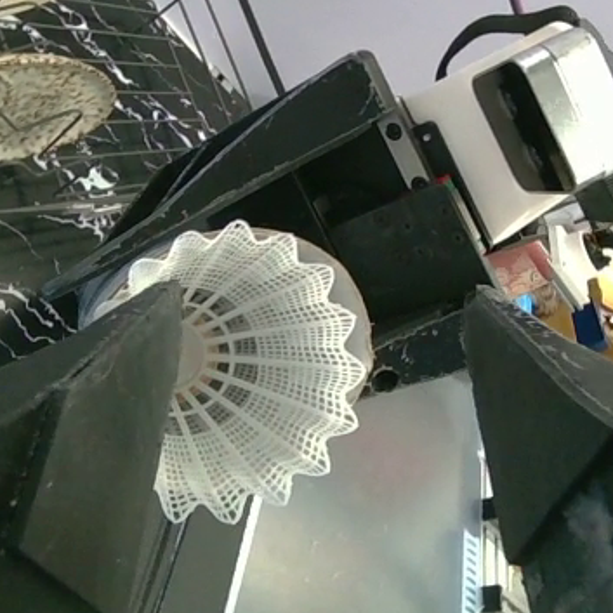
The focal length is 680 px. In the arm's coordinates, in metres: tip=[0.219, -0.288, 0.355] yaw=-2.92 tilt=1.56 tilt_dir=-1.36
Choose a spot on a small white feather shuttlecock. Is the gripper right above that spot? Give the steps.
Small white feather shuttlecock: pixel (266, 377)
Spot straight below the gripper: (224, 341)
Offset right in the image: about 0.011 m
Offset up in the image: about -0.007 m
Image right, in the arm's axes = (cos(yaw), sin(yaw)) = (cos(-2.92), sin(-2.92)) = (-0.976, -0.220)
Image up, in the arm's axes = (-sin(yaw), cos(yaw)) = (0.220, -0.976)
Move = offset right * image right + offset up * image up = 0.011 * (-0.976, -0.220) + (-0.007) * (0.220, -0.976) = (-0.012, 0.004) m
Goal = tip + move = (0.219, -0.288) + (-0.012, 0.004) = (0.207, -0.284) m
Distance to move = sqrt((-0.012)^2 + 0.004^2) = 0.013 m
Lined up (within 0.02 m)? 0.013 < 0.02, so yes
